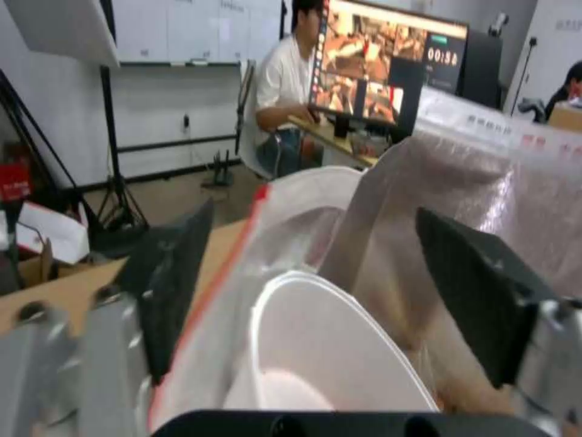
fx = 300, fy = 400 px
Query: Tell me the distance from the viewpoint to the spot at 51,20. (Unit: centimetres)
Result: 129.9 cm.
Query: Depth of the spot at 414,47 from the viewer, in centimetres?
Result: 126.0 cm.
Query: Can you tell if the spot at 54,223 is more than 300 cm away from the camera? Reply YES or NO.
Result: NO.
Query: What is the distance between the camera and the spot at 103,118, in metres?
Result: 2.503 m.
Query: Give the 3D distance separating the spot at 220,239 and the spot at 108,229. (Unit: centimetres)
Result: 171.6 cm.
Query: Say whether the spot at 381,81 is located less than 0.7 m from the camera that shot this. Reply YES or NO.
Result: NO.
